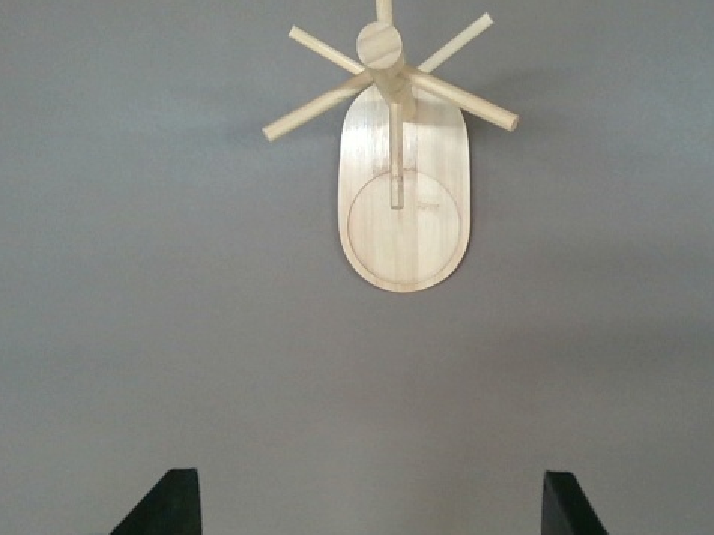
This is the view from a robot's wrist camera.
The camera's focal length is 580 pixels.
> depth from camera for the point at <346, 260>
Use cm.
63 centimetres
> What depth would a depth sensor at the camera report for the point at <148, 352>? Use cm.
67 centimetres
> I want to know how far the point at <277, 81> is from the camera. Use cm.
62 centimetres
